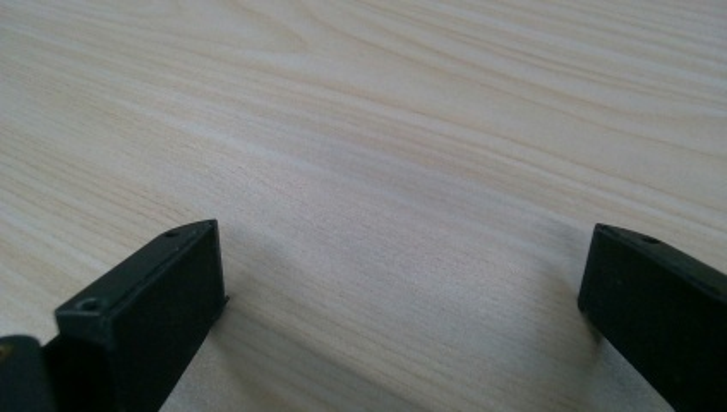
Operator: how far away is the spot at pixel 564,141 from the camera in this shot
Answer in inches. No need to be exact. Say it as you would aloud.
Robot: five inches
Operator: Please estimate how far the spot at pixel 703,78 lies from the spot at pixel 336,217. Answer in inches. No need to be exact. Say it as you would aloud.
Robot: six inches
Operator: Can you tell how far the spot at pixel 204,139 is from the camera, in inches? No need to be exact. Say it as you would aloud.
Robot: five inches
